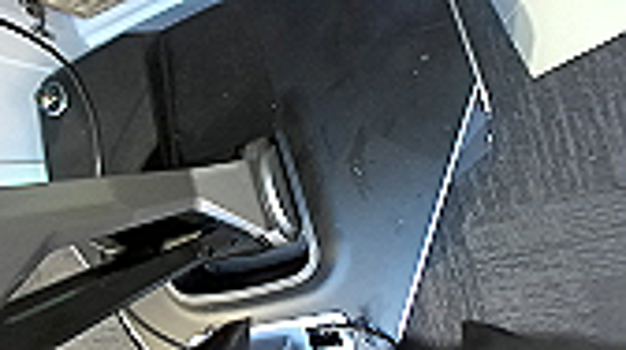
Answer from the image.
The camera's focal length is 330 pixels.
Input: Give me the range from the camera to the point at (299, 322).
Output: 16.0 inches
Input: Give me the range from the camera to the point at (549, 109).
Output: 24.1 inches
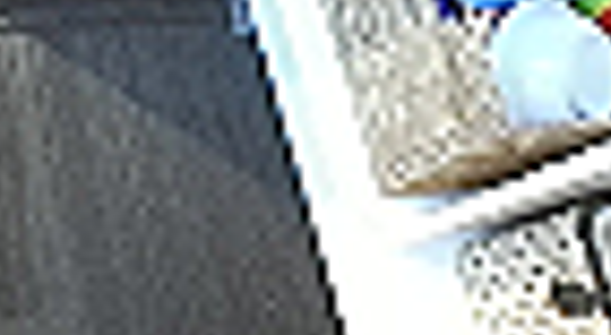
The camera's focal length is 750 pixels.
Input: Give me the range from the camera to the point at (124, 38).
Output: 34.5 inches
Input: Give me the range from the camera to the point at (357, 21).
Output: 33.7 inches
